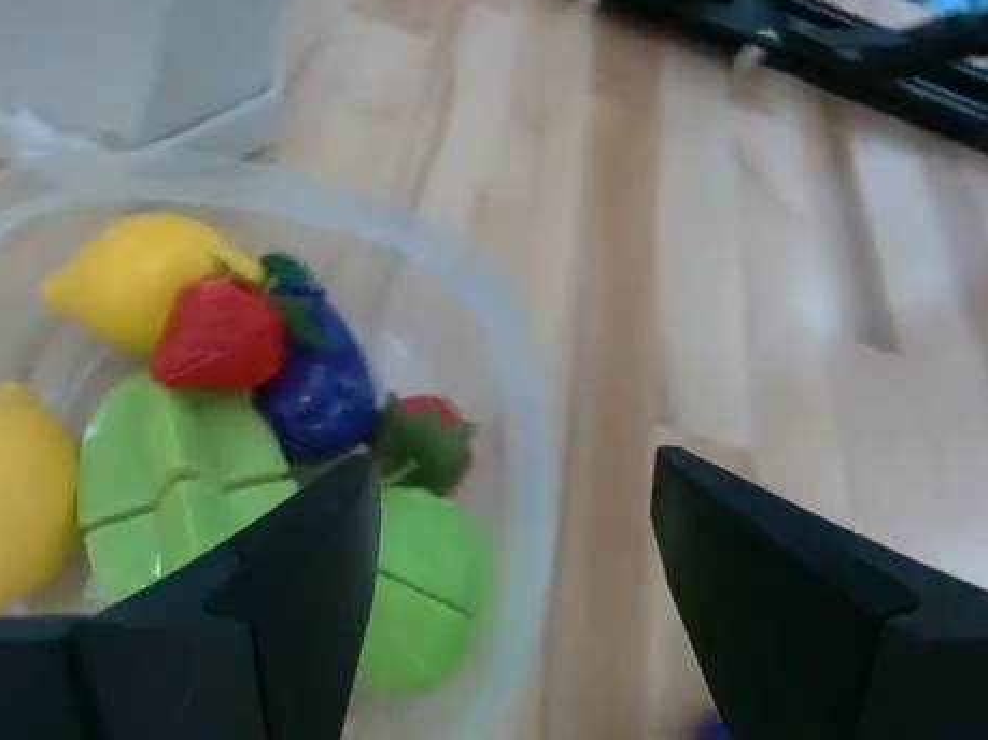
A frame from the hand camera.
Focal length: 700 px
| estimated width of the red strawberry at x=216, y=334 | 3.0 cm |
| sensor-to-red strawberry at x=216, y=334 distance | 17.1 cm |
